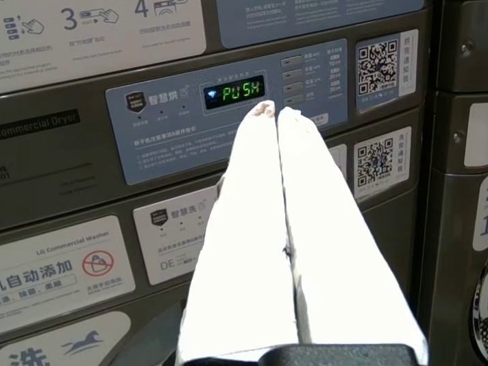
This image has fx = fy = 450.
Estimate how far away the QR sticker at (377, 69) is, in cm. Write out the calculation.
Actual size ≈ 6.1 cm
Endpoints: (377, 42), (378, 90)
Apparent size = √((378 - 377)² + (90 - 42)²) = 48 px
Distance from the camera = focal length · actual size / apparent size = 450 · 6.1 / 48 = 57.2 cm
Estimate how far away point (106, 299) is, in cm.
51.3
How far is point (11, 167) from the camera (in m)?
0.423
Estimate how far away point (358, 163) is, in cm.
60.5
